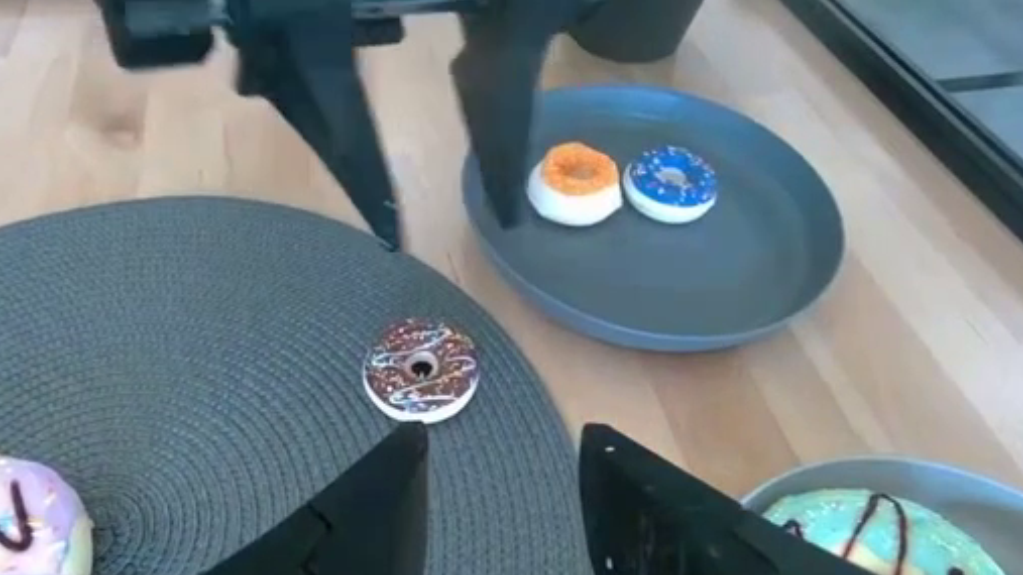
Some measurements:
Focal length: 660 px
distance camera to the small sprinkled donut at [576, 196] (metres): 0.331
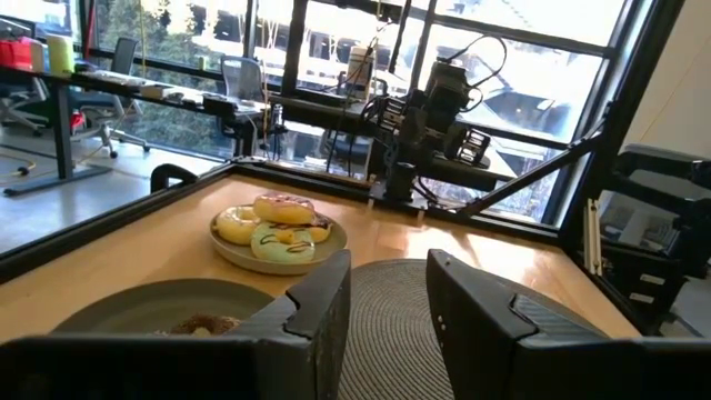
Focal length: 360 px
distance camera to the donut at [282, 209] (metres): 0.480
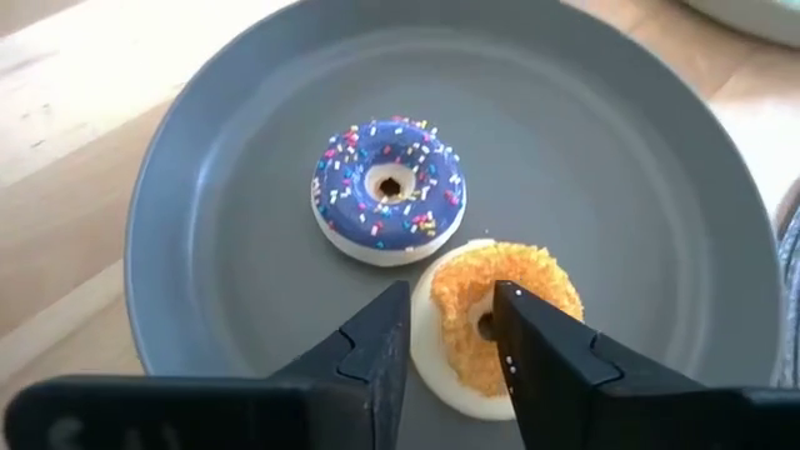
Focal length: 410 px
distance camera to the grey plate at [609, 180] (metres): 0.153
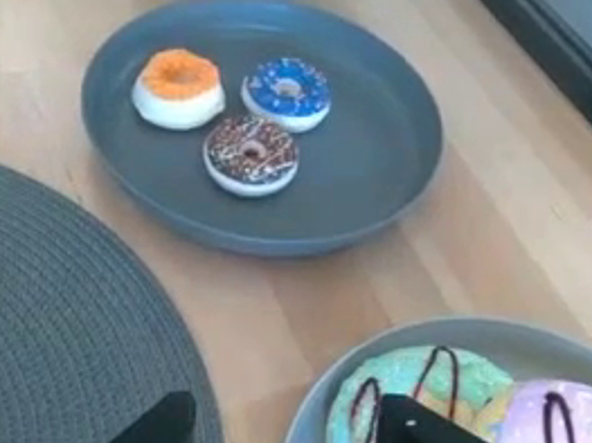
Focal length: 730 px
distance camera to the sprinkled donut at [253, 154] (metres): 0.372
